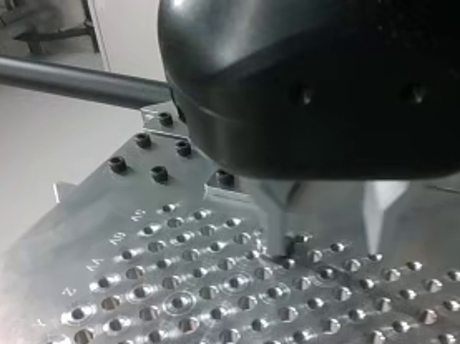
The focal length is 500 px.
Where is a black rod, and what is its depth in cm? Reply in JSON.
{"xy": [97, 87], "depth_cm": 47.7}
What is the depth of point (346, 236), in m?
0.272
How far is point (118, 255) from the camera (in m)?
0.260
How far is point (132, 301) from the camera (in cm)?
23.5
